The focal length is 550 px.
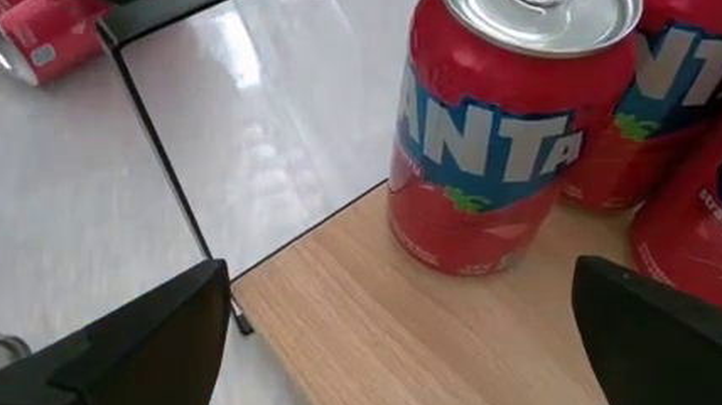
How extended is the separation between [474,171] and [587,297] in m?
0.072

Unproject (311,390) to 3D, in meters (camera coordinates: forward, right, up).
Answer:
(0.209, -0.019, -0.072)

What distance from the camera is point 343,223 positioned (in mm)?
248

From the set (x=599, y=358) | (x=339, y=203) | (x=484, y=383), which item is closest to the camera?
(x=599, y=358)

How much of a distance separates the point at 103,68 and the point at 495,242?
28.7cm

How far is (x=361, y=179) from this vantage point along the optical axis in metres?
0.318

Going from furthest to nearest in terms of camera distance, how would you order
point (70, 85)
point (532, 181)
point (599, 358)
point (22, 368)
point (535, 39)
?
point (70, 85) → point (532, 181) → point (535, 39) → point (599, 358) → point (22, 368)

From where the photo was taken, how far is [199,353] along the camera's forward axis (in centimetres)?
8.7

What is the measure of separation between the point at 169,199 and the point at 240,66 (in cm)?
11.0

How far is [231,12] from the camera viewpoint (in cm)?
39.3

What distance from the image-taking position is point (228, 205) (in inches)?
12.03

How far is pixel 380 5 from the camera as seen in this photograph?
0.402m

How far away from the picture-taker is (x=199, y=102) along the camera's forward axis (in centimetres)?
34.6

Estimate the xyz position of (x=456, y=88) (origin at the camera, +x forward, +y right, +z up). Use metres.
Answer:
(0.152, 0.026, 0.031)

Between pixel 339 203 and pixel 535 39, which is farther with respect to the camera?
pixel 339 203

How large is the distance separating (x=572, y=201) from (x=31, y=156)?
0.301 m

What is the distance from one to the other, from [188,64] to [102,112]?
63 millimetres

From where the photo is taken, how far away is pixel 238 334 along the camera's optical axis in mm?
265

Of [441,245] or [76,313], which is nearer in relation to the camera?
[441,245]

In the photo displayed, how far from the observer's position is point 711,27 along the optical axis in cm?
16.5

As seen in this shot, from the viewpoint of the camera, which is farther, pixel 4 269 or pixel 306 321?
pixel 4 269

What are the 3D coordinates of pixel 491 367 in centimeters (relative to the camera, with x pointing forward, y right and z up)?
(21.6, 5.1, -6.4)

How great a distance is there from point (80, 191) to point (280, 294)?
0.155 meters
